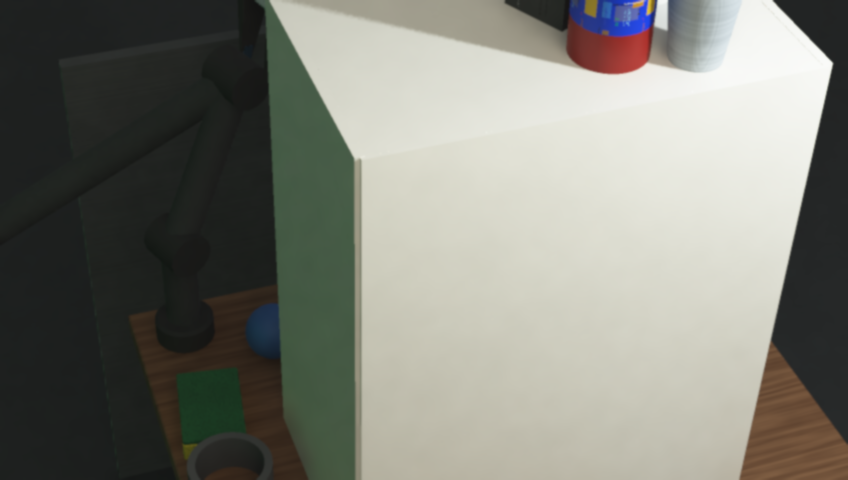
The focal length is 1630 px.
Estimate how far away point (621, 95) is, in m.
1.42
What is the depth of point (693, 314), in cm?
160.8
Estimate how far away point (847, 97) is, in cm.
352.4
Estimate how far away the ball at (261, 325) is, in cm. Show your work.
Actual span ≈ 6.0 cm
Edges: (261, 306), (263, 356)
Span in the image = sqrt((263 - 261)^2 + (356 - 306)^2) = 50 px
Distance = focal length * actual span / span in the image = 1630 * 6.0 / 50 = 195.6 cm
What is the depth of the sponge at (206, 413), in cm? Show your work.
Actual span ≈ 7.0 cm
Edges: (180, 416), (242, 410)
Span in the image = sqrt((242 - 180)^2 + (416 - 410)^2) = 62 px
Distance = focal length * actual span / span in the image = 1630 * 7.0 / 62 = 184.0 cm
